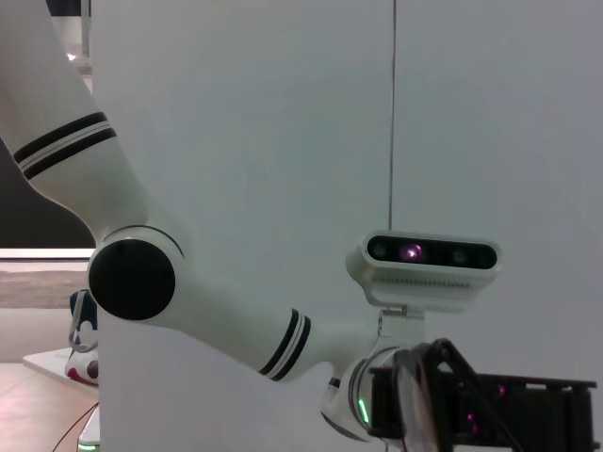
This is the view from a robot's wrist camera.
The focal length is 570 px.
1. How far into the scene is the spot at (x=581, y=108), counting from the camera?
Options: 115cm | 43cm | 26cm | 70cm
70cm
2. What is the distance between the camera and the spot at (x=572, y=68)?
Options: 449cm | 130cm | 70cm | 241cm
70cm
3. Find the depth of the spot at (x=339, y=304).
Options: 72cm | 158cm | 33cm
72cm
4. Is the spot at (x=1, y=279) nearer to the camera than the spot at (x=289, y=240), or the other way round?
Options: the spot at (x=289, y=240) | the spot at (x=1, y=279)
the spot at (x=289, y=240)
